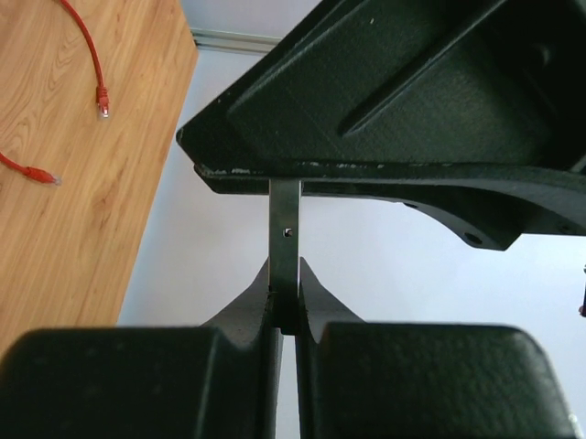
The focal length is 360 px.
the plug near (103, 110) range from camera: 49.3 cm
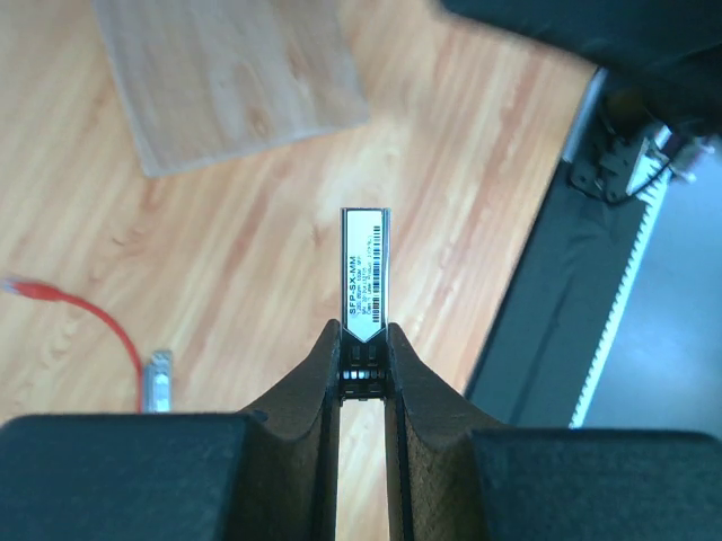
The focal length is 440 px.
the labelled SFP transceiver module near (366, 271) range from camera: 11.3 cm
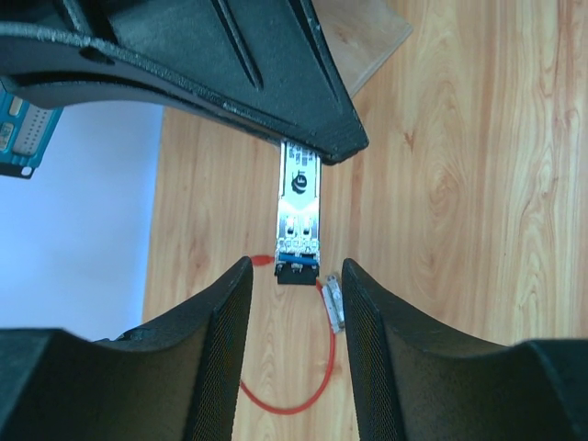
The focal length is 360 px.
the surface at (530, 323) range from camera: 31.6 cm
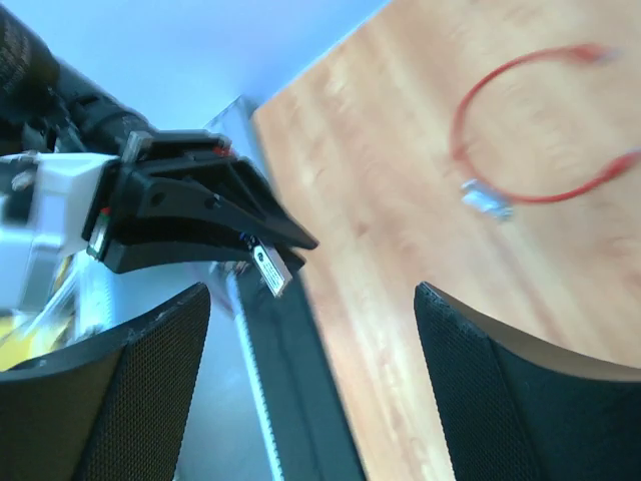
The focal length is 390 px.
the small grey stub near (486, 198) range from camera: 48.0 cm
